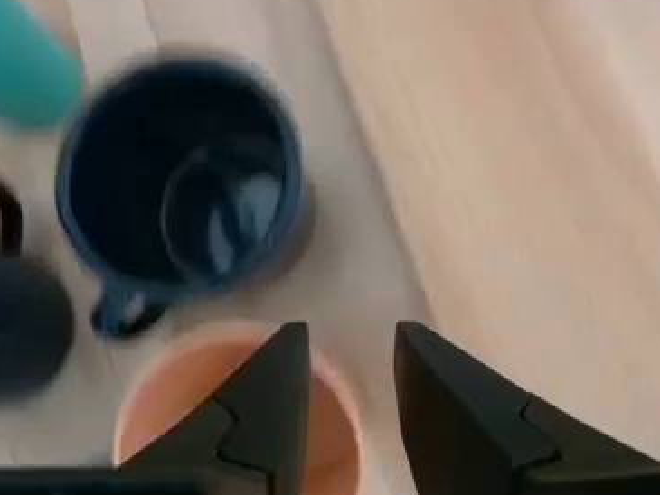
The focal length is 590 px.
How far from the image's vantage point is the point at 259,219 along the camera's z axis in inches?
12.20

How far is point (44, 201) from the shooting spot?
0.329 metres

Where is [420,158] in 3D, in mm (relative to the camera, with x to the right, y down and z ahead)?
(40, -40, 264)

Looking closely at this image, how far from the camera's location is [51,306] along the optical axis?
0.980 ft

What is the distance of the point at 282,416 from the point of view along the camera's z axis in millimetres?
69

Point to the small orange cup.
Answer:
(333, 459)

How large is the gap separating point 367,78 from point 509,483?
0.233 meters

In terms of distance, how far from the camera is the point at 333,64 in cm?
31.9

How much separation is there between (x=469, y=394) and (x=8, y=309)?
0.802 feet

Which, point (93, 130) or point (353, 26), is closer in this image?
point (93, 130)

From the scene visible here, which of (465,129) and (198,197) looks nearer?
(465,129)

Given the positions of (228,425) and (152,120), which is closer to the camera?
(228,425)

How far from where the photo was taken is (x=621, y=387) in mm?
240

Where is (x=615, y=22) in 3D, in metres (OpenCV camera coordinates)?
(0.127, -0.100, 0.263)

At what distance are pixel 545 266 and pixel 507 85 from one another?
0.083 m

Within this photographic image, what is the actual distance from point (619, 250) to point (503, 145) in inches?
2.57

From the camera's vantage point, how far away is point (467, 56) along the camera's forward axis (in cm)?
26.8

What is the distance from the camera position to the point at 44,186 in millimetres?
330
